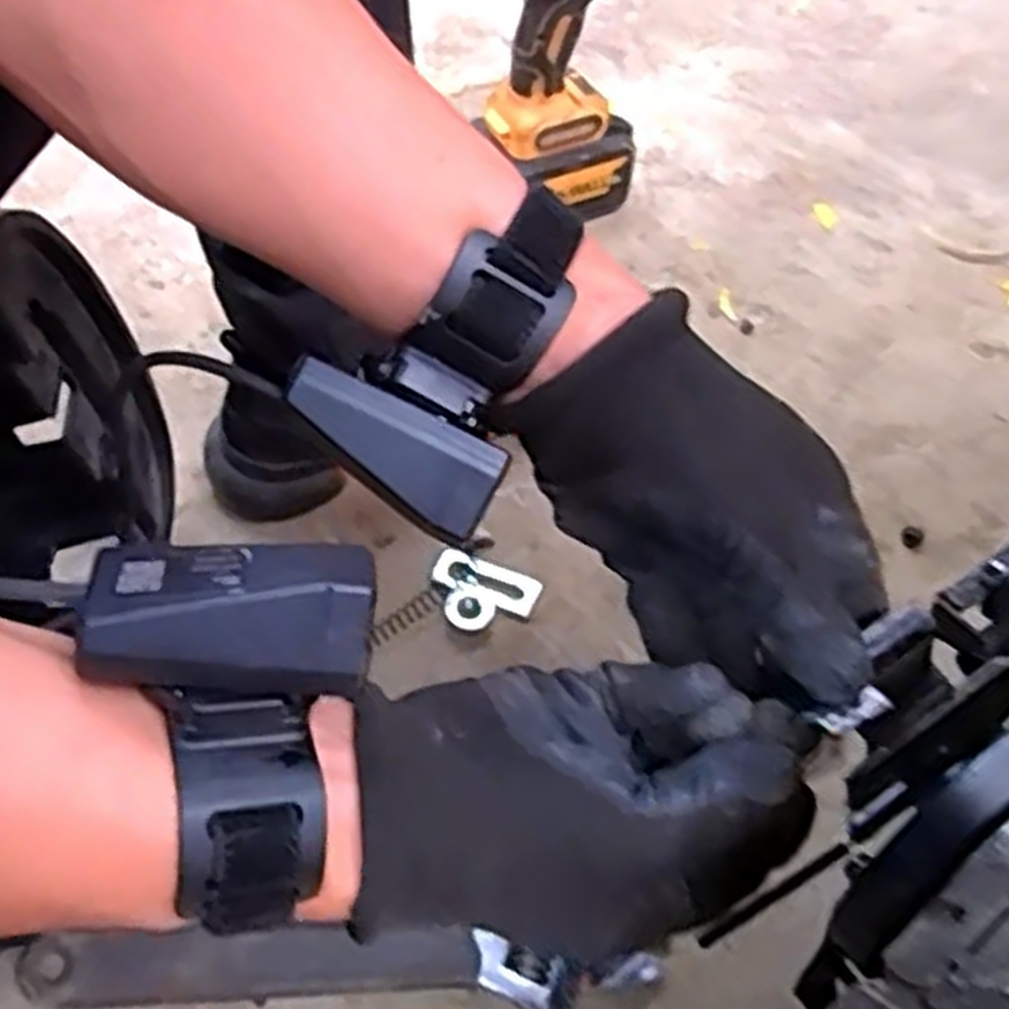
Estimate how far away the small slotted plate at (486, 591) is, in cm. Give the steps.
Edge pixels: (429, 577), (532, 614)
Physical size ≈ 6.3 cm
Apparent size = √((532 - 429)² + (614 - 577)²) = 109 px
Focal length ≈ 1050 px
Distance = focal length · physical size / apparent size = 1050 · 6.3 / 109 = 60.7 cm
